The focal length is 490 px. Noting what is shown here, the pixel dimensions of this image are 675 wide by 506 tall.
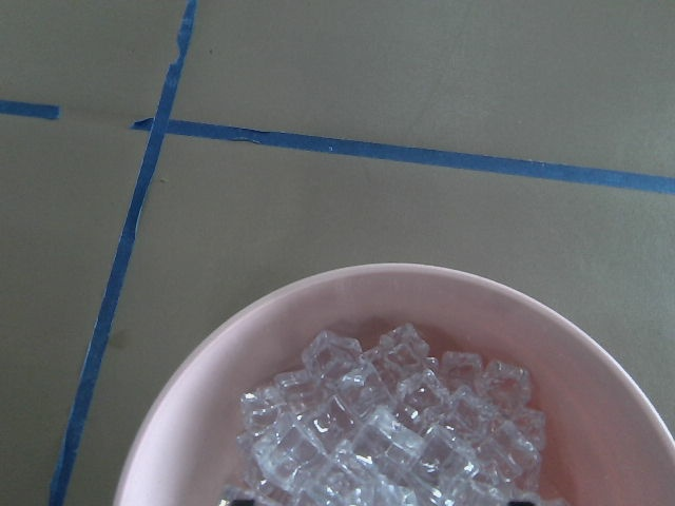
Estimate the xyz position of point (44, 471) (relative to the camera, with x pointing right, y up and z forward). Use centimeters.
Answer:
(-16.6, -12.5, 27.4)

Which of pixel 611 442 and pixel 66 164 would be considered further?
pixel 66 164

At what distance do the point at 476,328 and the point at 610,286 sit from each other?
11.2cm

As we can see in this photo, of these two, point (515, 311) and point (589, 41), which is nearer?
point (515, 311)

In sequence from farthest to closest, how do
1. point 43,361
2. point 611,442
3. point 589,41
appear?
point 589,41 > point 43,361 > point 611,442

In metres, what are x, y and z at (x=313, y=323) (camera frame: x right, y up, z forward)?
(-0.011, -0.033, 0.223)

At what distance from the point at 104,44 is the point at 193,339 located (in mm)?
217

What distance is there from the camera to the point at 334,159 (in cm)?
30.5

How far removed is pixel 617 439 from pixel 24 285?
12.84 inches

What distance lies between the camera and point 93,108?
0.327 metres

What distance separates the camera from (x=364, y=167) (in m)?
0.302

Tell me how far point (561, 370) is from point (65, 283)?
0.279 meters

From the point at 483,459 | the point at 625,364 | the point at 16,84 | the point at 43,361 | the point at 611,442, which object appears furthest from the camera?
the point at 16,84

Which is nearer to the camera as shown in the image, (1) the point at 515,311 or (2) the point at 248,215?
(1) the point at 515,311

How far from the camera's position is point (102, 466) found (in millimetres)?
272

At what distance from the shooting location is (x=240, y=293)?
0.951 ft

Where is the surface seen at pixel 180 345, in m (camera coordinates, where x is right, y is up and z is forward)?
(-0.092, -0.055, 0.285)

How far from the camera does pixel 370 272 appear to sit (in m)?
0.189

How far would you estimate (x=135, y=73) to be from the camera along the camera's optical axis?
1.085 ft

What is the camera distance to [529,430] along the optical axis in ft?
0.711

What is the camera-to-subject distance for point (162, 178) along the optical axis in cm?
31.1

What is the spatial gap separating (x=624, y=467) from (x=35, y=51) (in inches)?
16.63

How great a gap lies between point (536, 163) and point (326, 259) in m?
0.139
